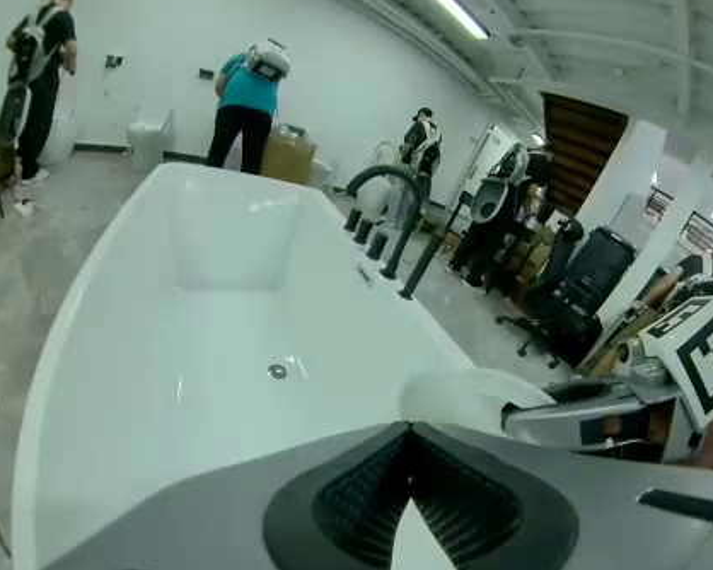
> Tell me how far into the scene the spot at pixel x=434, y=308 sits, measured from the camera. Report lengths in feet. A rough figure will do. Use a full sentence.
The camera depth at the spot at pixel x=434, y=308 is 6 feet.
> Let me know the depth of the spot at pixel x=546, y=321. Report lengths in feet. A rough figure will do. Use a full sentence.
The camera is separated from the spot at pixel x=546, y=321 by 6 feet.
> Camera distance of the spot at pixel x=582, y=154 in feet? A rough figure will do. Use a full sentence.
The camera is separated from the spot at pixel x=582, y=154 by 9 feet.
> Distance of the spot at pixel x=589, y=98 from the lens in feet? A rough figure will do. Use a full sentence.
The camera is separated from the spot at pixel x=589, y=98 by 6 feet.
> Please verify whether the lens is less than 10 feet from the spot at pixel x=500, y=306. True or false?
true
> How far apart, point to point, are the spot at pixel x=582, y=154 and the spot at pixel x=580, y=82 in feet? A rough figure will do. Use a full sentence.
The segment joining the spot at pixel x=582, y=154 and the spot at pixel x=580, y=82 has a length of 4 feet.
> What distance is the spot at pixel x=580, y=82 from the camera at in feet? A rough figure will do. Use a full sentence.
From the viewpoint of this photo, the spot at pixel x=580, y=82 is 6 feet away.
